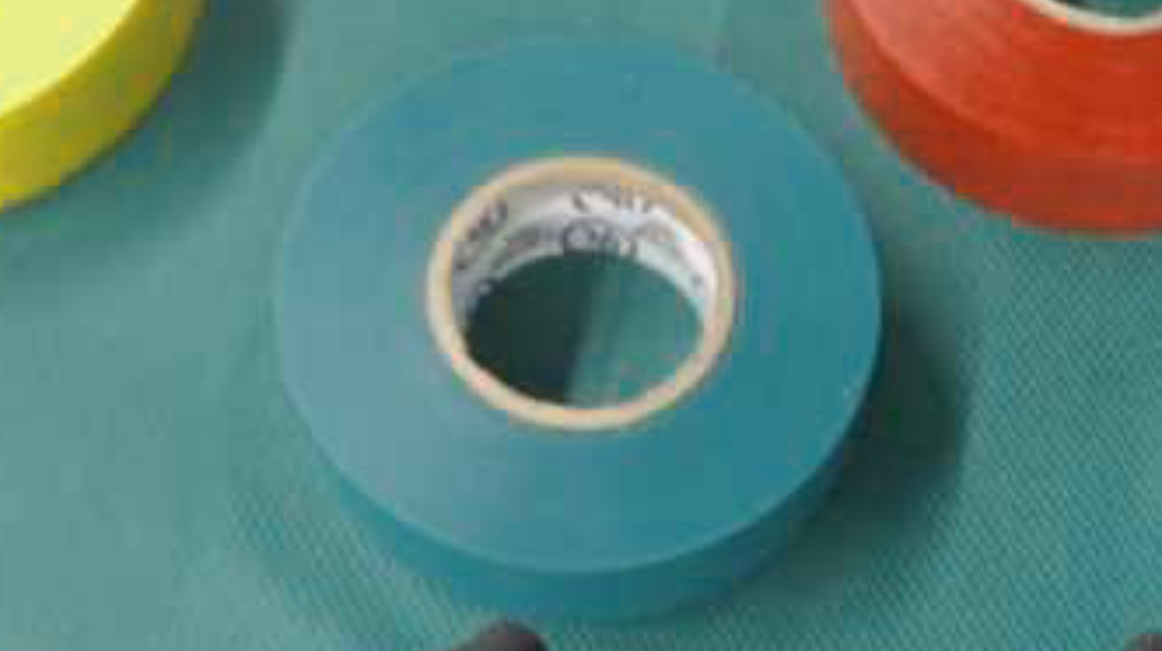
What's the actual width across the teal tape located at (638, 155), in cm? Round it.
7 centimetres
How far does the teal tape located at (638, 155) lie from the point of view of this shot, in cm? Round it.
28 centimetres
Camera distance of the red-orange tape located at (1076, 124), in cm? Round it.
28 centimetres
